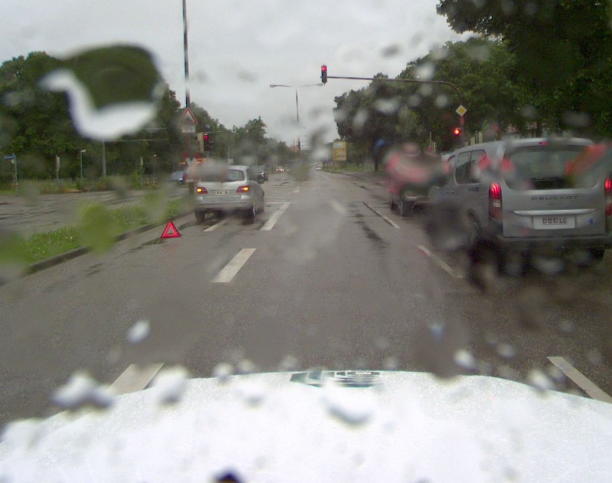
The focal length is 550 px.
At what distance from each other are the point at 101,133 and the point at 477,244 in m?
72.6

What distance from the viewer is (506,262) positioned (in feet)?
23.7

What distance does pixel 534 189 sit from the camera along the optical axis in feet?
23.3

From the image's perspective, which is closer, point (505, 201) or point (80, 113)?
point (505, 201)

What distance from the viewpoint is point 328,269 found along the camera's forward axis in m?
8.02

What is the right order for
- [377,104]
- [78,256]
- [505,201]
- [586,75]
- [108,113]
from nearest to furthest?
1. [505,201]
2. [78,256]
3. [586,75]
4. [377,104]
5. [108,113]

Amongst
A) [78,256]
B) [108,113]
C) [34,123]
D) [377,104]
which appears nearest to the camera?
[78,256]

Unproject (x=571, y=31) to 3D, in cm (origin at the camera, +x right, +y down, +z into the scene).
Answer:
(818, -635, 1581)

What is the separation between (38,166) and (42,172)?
969 millimetres

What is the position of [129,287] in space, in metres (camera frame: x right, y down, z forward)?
(-3.47, 0.83, 11.24)

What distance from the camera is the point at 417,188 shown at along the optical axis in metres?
15.6

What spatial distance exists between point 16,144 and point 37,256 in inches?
2545

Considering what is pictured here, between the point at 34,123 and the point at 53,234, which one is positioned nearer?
the point at 53,234

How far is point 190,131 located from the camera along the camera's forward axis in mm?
23999

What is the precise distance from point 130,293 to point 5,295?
4.23 m

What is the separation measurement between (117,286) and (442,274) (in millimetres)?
6639

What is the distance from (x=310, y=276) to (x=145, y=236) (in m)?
5.15

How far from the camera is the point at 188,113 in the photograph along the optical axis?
23.9 m

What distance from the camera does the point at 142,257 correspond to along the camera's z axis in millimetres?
11293

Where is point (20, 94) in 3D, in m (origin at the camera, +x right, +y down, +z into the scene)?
(-33.78, -17.45, 64.57)

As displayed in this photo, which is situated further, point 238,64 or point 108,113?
point 108,113

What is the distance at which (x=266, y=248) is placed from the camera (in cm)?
1011

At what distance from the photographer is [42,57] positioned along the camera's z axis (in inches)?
2652
